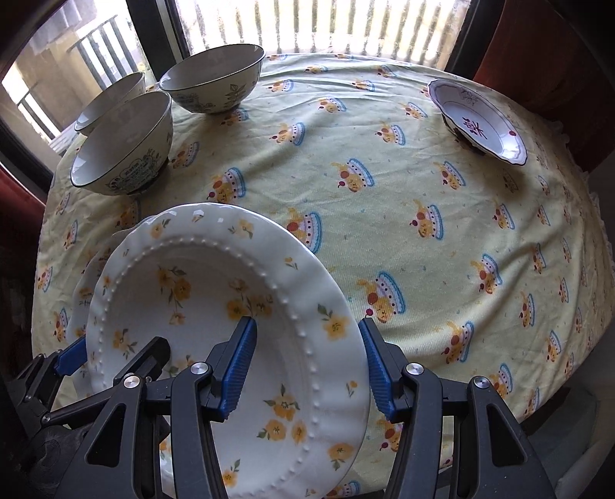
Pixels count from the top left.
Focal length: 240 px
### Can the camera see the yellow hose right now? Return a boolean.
False

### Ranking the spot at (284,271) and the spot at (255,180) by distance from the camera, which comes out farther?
The spot at (255,180)

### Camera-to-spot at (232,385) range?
Approx. 3.0 in

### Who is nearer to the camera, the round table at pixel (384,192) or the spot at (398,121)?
The round table at pixel (384,192)

